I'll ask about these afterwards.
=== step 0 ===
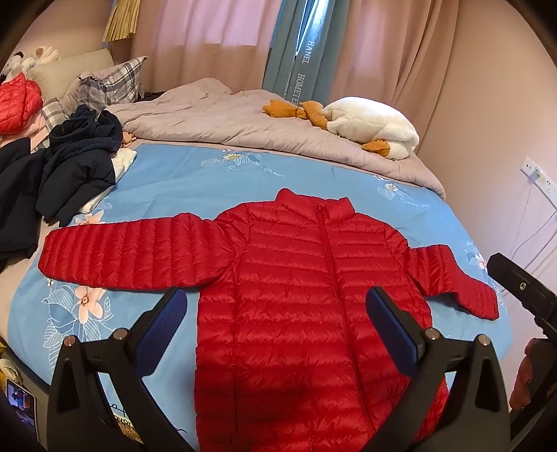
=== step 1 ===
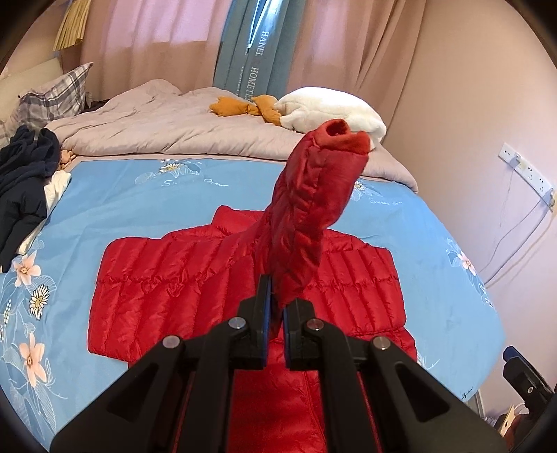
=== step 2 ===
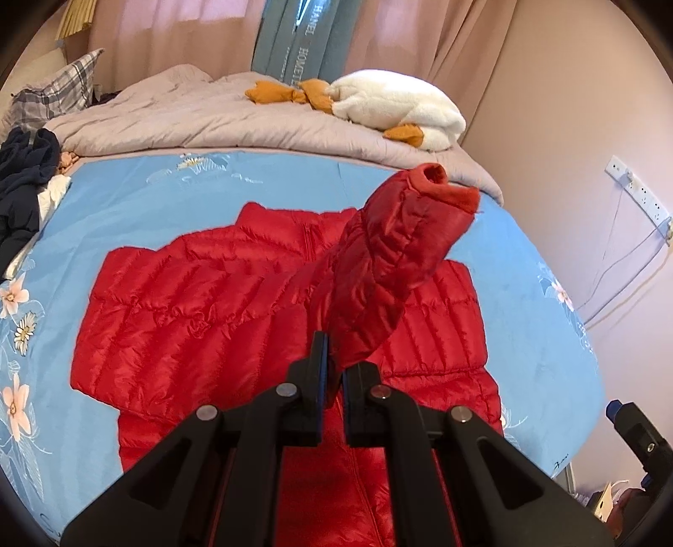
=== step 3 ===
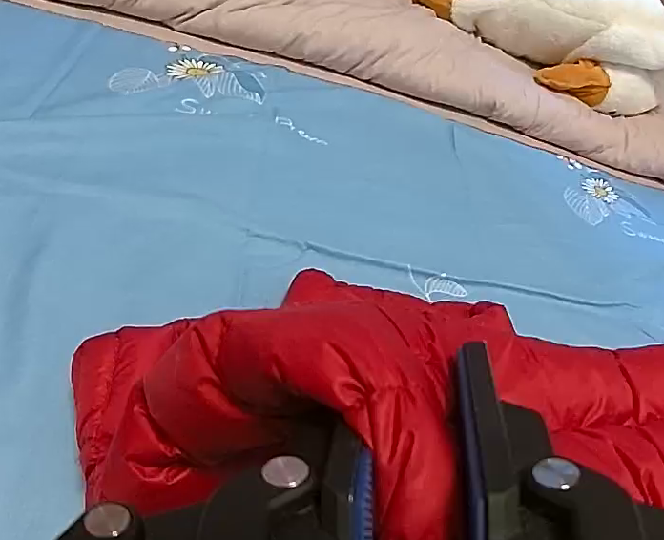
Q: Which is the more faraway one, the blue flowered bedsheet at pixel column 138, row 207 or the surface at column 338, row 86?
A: The surface at column 338, row 86.
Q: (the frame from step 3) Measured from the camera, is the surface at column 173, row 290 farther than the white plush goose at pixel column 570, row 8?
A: No.
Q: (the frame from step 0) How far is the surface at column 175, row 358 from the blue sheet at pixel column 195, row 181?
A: Approx. 43 centimeters.
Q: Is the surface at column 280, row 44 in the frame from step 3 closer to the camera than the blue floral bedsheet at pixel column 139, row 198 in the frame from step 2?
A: No.
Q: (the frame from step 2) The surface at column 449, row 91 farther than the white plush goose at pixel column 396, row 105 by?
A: Approx. 46 centimeters.
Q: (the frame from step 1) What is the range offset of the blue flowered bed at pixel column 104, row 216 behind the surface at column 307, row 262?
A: Approx. 26 centimeters.
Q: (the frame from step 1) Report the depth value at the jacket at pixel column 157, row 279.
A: Approx. 25 centimeters.
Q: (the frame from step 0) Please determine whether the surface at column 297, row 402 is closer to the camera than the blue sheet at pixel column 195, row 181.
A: Yes.
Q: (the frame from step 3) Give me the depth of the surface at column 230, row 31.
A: Approx. 71 centimeters.
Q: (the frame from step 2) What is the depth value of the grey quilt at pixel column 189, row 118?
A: Approx. 51 centimeters.
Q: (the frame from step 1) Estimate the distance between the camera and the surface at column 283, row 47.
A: Approx. 93 centimeters.
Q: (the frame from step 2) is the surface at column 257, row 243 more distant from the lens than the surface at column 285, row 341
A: Yes.
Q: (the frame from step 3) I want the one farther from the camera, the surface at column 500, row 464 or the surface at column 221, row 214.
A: The surface at column 221, row 214.
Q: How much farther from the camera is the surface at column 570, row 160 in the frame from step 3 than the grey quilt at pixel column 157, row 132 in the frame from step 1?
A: 27 centimeters.
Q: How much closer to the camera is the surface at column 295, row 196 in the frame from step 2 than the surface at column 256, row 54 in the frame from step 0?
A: 57 centimeters.
